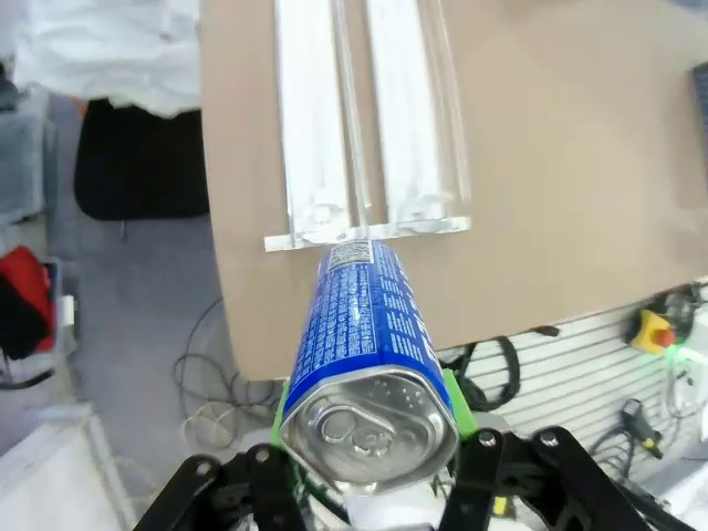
So how far away from us is the spot at <559, 92> in this picture? 49.5 centimetres
how much farther is the spot at <139, 487> compared to the spot at <40, 349> 27.2 centimetres
Which is nearer to the camera, would you say: the spot at <323, 83> or the spot at <636, 438>? the spot at <323, 83>
whether the spot at <570, 259> is farther from the viewer than the spot at <500, 391>
Write 1 for yes and 0 for no. 0
What's the straight distance from the spot at <570, 259> over to the spot at <40, 349>? 153.3 centimetres
